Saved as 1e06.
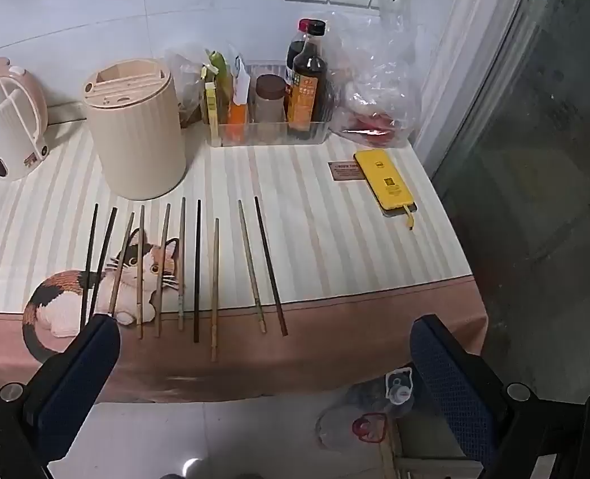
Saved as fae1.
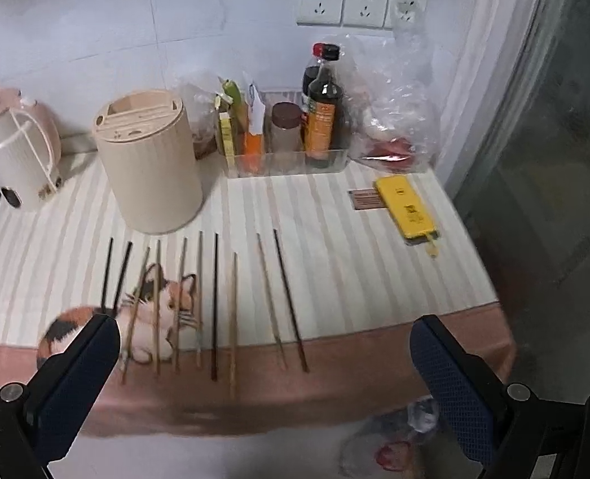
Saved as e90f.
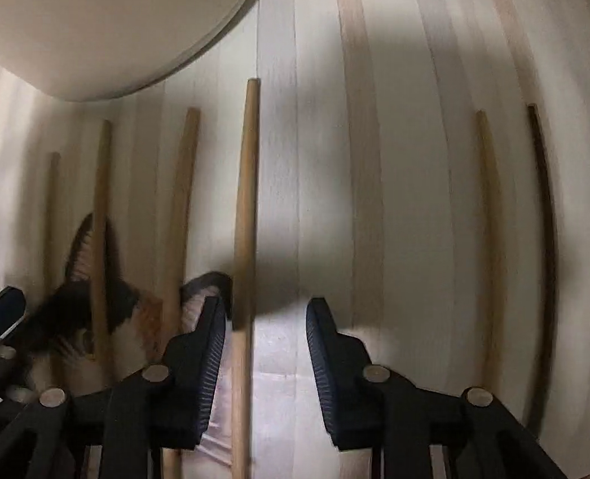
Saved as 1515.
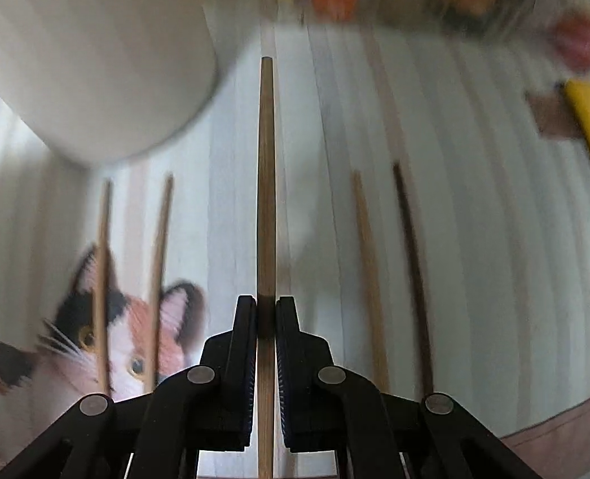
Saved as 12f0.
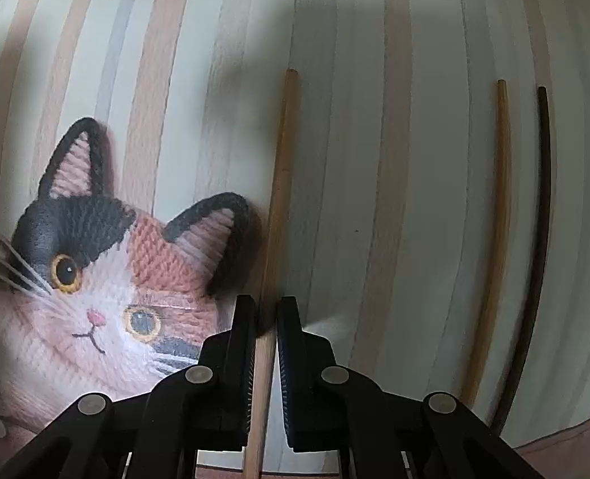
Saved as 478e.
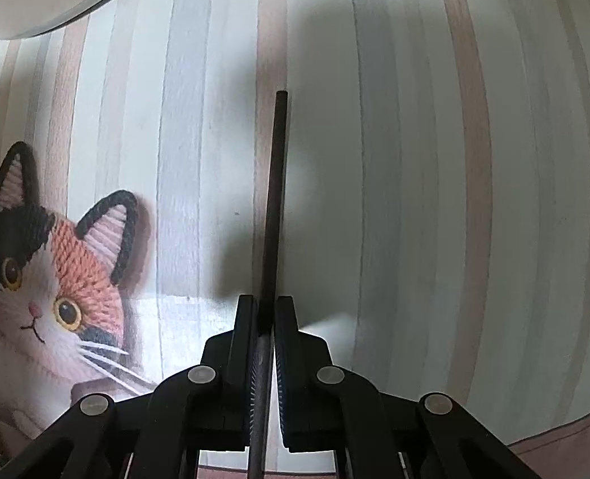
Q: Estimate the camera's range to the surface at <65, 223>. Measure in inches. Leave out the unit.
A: 5
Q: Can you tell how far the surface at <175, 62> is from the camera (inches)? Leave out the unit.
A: 5
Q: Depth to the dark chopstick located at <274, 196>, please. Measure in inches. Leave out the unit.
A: 5
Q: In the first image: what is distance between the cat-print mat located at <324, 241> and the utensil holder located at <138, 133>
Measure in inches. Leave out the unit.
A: 13
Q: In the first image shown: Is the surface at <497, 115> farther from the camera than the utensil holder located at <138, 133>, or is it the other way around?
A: surface at <497, 115>
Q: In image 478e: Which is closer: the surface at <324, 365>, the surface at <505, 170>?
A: surface at <324, 365>
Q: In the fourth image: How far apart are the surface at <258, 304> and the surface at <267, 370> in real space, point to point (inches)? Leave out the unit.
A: 1
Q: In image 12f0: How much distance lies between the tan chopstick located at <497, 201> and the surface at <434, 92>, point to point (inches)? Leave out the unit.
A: 2
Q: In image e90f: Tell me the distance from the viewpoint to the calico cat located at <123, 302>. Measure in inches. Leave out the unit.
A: 6
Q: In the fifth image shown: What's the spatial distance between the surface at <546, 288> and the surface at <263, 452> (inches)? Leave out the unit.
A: 6
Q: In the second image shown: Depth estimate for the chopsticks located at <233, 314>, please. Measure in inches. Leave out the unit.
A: 19
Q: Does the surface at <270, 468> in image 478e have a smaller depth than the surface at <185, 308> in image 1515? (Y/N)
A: Y.
